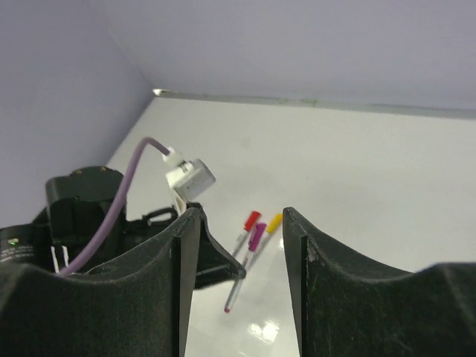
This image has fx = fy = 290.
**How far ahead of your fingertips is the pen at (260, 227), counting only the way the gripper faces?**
18.6 cm.

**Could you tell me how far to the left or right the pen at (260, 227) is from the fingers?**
Right: 3.3 cm.

